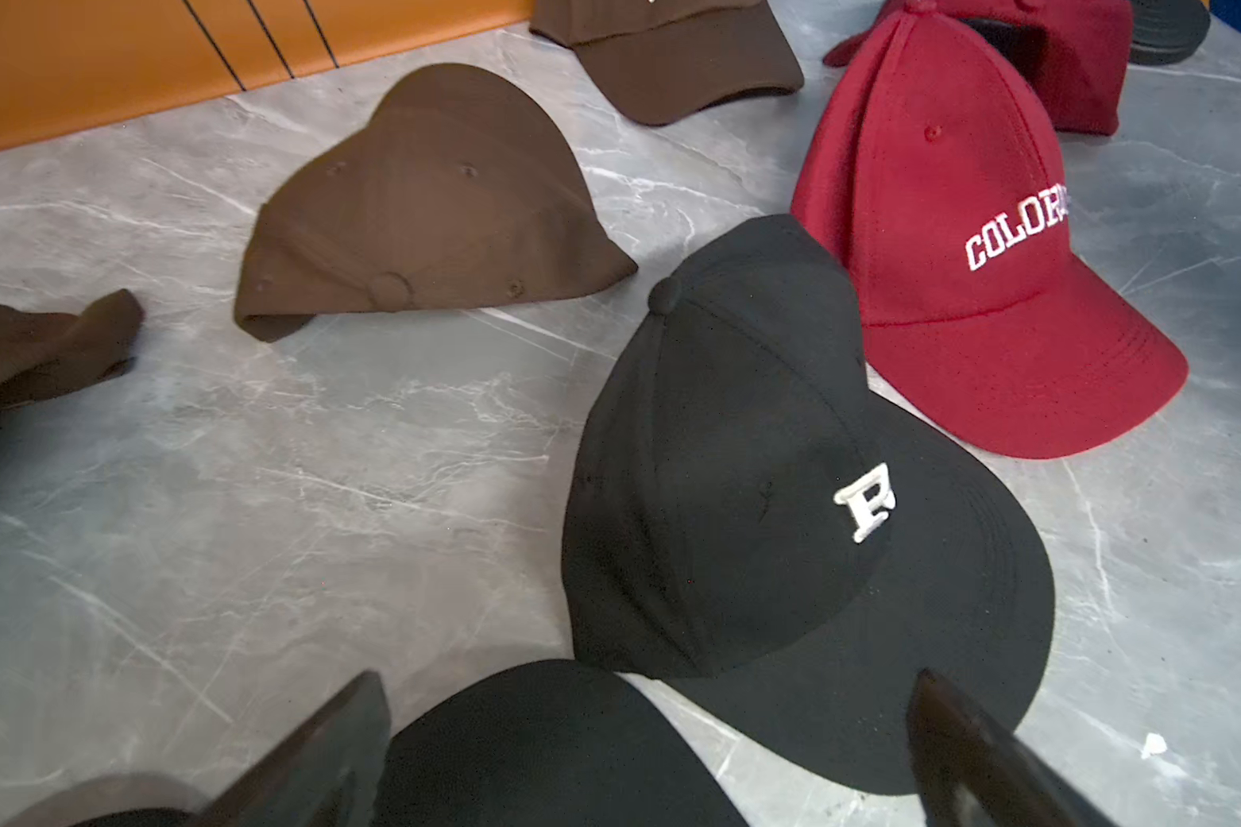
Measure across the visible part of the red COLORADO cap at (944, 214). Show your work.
Real size ≈ 22.6 cm
Edges: (855, 57), (1078, 451)
Size in the image = √((1078 - 855)² + (451 - 57)²) = 453 px
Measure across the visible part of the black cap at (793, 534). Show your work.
Real size ≈ 19.8 cm
Edges: (614, 669), (934, 429)
Size in the image = √((934 - 614)² + (669 - 429)²) = 400 px
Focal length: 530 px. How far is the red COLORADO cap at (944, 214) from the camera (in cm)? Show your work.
Distance from the camera = focal length × real size / size in the image = 530 × 22.6 / 453 = 26.4 cm
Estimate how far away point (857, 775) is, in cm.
22.3
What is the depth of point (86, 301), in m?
0.319
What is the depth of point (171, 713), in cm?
22.9
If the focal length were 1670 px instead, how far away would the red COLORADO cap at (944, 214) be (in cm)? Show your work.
Distance from the camera = focal length × real size / size in the image = 1670 × 22.6 / 453 = 83.3 cm
